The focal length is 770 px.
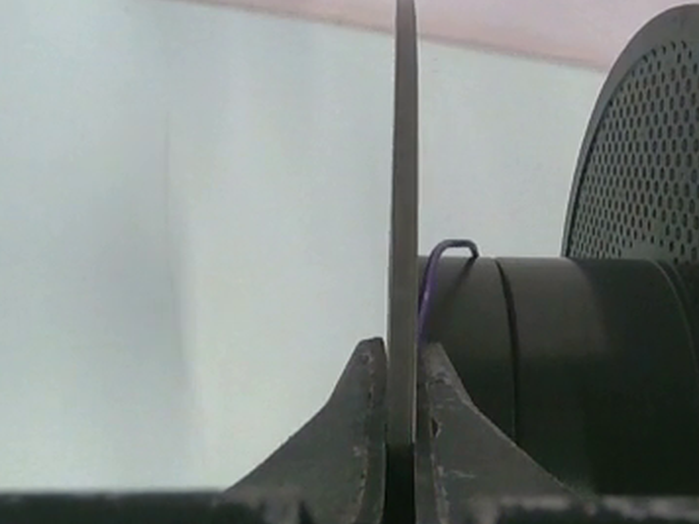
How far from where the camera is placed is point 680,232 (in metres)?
0.165

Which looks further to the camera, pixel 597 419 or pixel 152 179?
pixel 152 179

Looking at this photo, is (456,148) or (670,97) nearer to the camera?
(670,97)

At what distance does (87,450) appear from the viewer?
0.444 meters

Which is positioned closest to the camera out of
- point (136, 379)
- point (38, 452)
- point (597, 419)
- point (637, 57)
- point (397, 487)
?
point (397, 487)

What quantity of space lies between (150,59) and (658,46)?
0.427 meters

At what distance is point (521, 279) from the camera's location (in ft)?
0.596

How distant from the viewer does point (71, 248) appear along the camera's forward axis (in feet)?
1.573

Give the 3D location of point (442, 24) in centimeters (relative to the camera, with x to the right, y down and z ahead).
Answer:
(7.8, -19.9, 63.8)

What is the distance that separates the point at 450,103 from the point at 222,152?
20.2 centimetres

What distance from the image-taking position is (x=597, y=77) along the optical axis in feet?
2.338

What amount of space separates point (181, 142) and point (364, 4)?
190 mm

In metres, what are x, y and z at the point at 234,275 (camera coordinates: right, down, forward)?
(-0.074, 0.008, 0.511)

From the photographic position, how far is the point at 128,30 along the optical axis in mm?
543

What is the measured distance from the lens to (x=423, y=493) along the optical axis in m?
0.079

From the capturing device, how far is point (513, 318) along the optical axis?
0.172 m

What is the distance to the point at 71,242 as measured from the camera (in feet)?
1.577

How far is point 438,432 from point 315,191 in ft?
1.517

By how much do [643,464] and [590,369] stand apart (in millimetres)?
23

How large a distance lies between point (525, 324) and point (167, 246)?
36.6 cm

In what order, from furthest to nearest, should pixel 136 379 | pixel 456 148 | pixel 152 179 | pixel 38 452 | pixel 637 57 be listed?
pixel 456 148 → pixel 152 179 → pixel 136 379 → pixel 38 452 → pixel 637 57

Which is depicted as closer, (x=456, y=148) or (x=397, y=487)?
(x=397, y=487)

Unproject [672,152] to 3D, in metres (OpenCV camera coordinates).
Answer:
(0.073, -0.025, 0.169)
